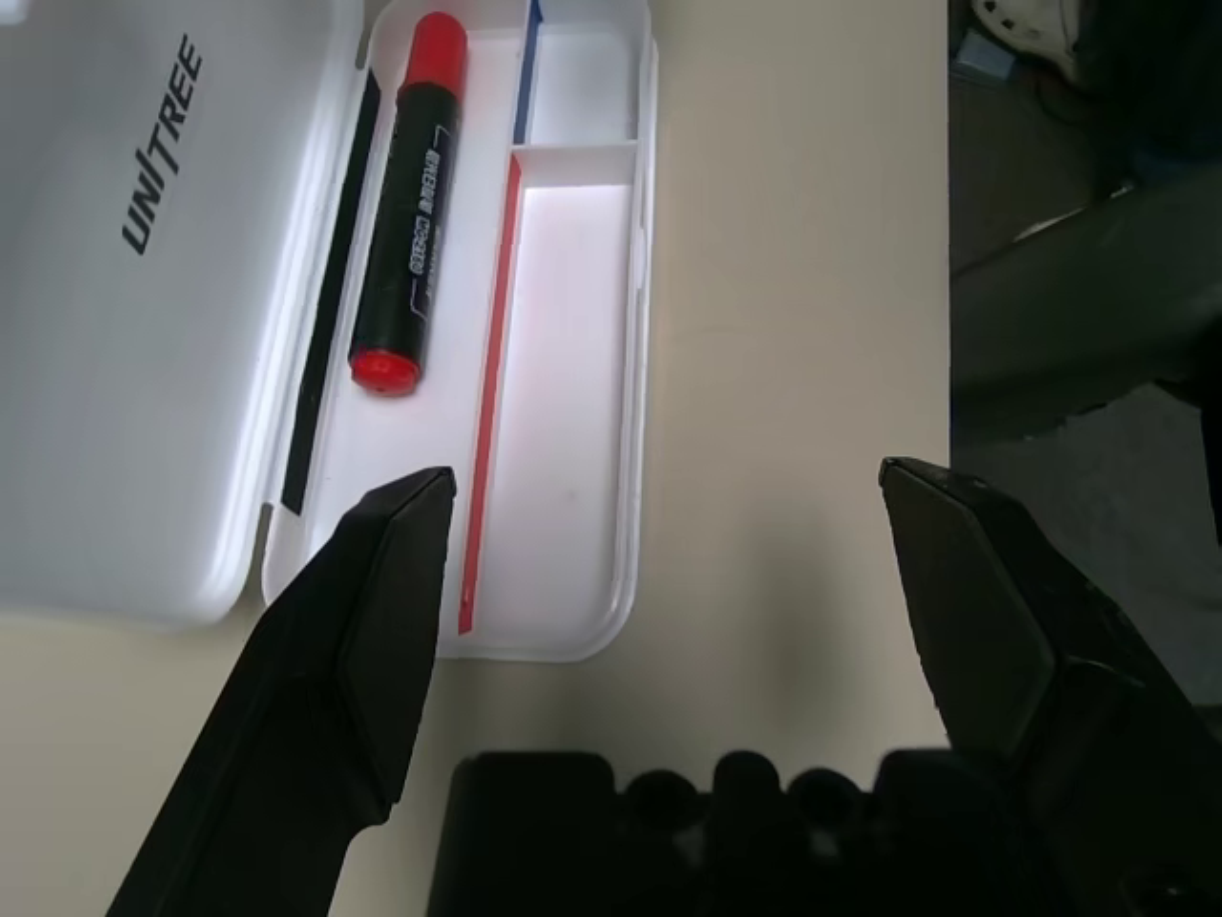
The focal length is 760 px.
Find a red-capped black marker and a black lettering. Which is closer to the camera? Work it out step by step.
Red-capped black marker: at (401, 276), depth ≈ 19.3 cm
Black lettering: at (188, 58), depth ≈ 16.4 cm
Depths: 16.4 < 19.3
Answer: black lettering
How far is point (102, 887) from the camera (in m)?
0.163
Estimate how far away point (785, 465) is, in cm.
18.2
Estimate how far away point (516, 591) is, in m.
0.173
